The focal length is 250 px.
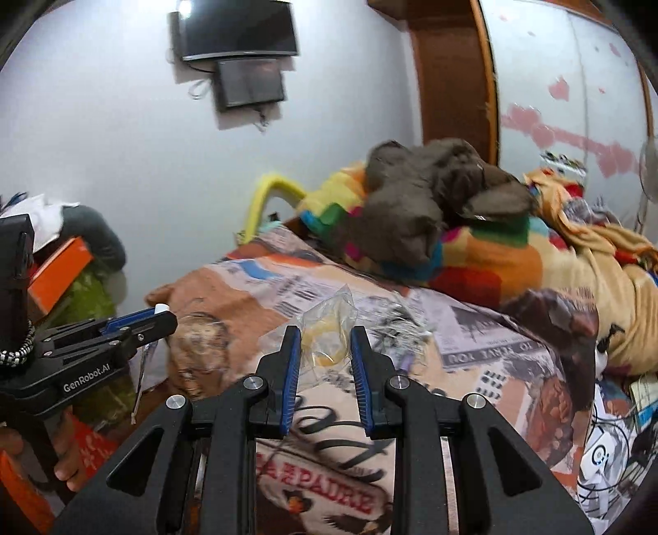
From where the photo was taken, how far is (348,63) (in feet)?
4.815

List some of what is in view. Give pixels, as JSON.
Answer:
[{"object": "clear plastic wrapper", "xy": [325, 329]}]

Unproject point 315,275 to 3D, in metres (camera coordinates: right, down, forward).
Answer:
(-0.013, 0.006, 0.593)

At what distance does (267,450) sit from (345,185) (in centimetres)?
80.5

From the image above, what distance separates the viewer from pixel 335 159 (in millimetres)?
1733

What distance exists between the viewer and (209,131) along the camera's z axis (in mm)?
1049

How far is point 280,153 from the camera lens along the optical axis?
55.07 inches

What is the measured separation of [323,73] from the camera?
4.487 ft

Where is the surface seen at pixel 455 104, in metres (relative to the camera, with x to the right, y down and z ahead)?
(1.395, -1.745, 1.930)

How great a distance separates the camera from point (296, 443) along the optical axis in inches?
12.09

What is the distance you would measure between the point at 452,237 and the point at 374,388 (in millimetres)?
520

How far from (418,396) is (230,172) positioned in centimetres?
138.5

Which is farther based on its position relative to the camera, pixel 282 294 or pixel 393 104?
pixel 393 104

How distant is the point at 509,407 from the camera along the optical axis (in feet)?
0.806

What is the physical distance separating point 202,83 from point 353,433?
145.5 cm

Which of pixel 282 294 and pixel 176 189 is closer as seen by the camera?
pixel 282 294

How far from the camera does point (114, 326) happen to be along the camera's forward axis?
14.3 centimetres

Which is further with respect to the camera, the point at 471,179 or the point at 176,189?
the point at 176,189
